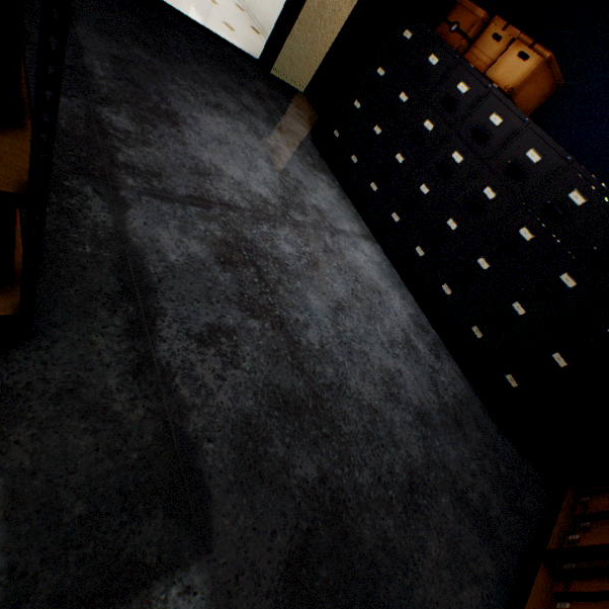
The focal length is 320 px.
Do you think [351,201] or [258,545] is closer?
[258,545]

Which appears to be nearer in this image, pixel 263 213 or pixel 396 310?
pixel 263 213

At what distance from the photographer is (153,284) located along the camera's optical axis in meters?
1.31

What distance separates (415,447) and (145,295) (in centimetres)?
149

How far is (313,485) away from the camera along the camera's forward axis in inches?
47.9

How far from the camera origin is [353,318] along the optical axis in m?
2.05

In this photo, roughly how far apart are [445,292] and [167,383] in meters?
2.20

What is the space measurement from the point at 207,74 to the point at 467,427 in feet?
11.7

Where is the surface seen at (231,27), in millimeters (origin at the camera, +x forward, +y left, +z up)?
(4383, 986, 3710)

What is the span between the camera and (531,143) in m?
2.17

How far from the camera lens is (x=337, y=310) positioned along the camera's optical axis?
1.99m

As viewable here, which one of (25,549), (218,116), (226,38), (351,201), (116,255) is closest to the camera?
(25,549)

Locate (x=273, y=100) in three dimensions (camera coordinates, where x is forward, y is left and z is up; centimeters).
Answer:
(364, 35, 227)

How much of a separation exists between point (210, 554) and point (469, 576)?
1205 millimetres

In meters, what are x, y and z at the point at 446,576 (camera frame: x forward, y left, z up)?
(1.33, -0.59, -1.13)

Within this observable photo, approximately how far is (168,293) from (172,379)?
1.25 ft

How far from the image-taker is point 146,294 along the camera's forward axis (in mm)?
1268

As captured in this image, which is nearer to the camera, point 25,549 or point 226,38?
point 25,549

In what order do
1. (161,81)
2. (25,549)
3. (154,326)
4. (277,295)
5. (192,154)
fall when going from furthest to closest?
(161,81) → (192,154) → (277,295) → (154,326) → (25,549)

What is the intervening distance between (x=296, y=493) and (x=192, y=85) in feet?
9.80

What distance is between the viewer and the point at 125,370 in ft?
3.47

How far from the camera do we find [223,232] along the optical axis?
5.82 ft

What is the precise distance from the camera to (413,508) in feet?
4.72
